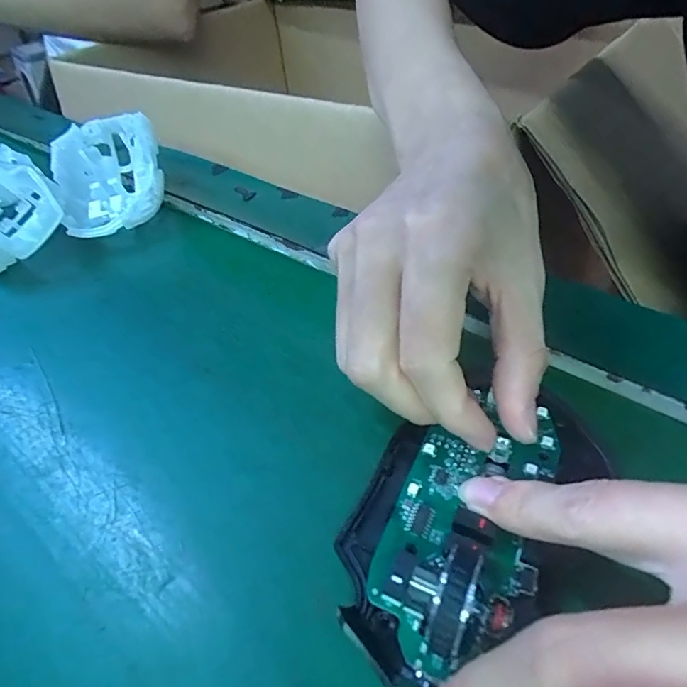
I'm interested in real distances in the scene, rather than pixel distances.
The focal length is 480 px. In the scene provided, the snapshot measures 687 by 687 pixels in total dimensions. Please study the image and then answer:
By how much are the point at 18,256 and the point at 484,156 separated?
9.92 inches

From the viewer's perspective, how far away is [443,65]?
0.219 m

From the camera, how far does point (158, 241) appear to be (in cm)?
30.9

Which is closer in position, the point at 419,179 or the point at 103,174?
the point at 419,179

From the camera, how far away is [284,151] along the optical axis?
13.31 inches

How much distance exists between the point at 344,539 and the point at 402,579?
0.027 meters

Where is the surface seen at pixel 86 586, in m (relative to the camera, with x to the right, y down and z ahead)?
(-0.218, 0.206, 0.404)

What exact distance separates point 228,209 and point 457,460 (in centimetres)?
23.1

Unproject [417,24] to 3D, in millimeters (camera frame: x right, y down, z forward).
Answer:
(38, -164, 244)

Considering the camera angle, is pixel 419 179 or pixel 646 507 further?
pixel 419 179

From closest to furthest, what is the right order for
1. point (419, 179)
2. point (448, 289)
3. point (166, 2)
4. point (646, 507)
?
point (646, 507), point (448, 289), point (419, 179), point (166, 2)

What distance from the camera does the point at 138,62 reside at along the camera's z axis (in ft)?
1.854

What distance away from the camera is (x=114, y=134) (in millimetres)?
334

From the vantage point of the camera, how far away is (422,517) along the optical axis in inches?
6.03

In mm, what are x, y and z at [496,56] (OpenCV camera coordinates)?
(158, -297, 493)

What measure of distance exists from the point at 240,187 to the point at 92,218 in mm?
99

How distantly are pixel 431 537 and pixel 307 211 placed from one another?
223mm

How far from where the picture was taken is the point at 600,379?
0.652ft

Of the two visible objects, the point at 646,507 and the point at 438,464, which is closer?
the point at 646,507

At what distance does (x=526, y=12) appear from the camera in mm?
267

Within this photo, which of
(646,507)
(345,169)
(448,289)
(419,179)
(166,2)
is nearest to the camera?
(646,507)

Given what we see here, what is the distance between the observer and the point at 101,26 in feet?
1.604

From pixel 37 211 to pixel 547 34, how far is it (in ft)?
1.012
